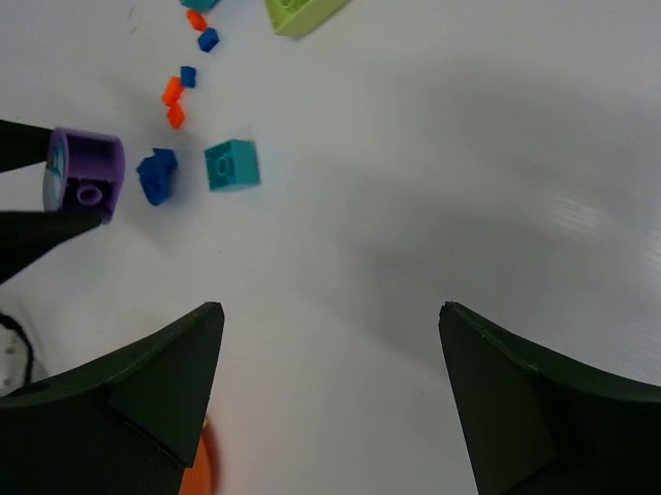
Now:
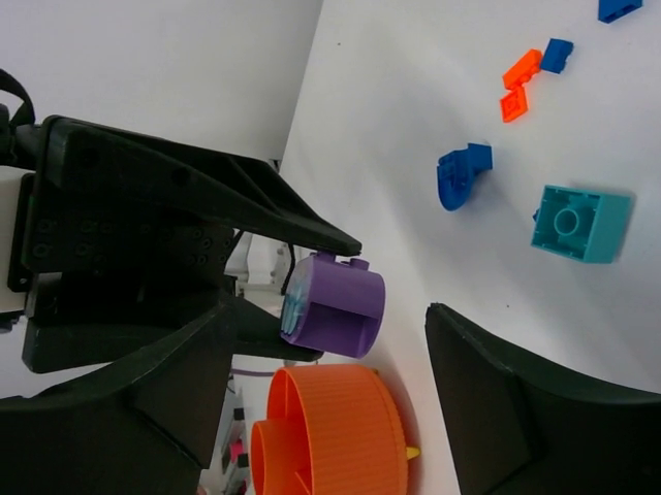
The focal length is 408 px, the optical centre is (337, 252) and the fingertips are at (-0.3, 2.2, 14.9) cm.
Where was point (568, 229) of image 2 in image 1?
[224, 170]
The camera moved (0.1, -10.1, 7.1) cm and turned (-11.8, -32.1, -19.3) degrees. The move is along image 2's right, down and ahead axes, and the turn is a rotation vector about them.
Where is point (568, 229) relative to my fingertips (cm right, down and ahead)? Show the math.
Same point in image 1: (224, 170)
Lens distortion: small
Corrected for the turn = (224, 170) rotated by (11.8, 32.1, 19.3) degrees = (509, 78)
Shift in y = 78 - 229 = -151 px
Pixels from centre = 78 - 252 = -174 px
Depth = (focal length · move down - pixels from centre · move ahead) / shift = (408 · (-10.1) - (-174) · 7.1) / (-151) = (-4120.8 - (-1235.4)) / (-151) = -2885.4 / (-151) = 19.1 cm
Right of the camera = (x - centre x) · depth / focal length = (568 - 337) · 19.1 / 408 = 10.8 cm
Down from the camera = (y - centre y) · depth / focal length = (229 - 252) · 19.1 / 408 = -1.1 cm
From the fingertips = (right, down, depth) - fingertips = (10.8, -1.1, 19.1) - (-0.3, 2.2, 14.9) = (11.1, -3.3, 4.2) cm
If I closed now, would that point be between the fingertips? no
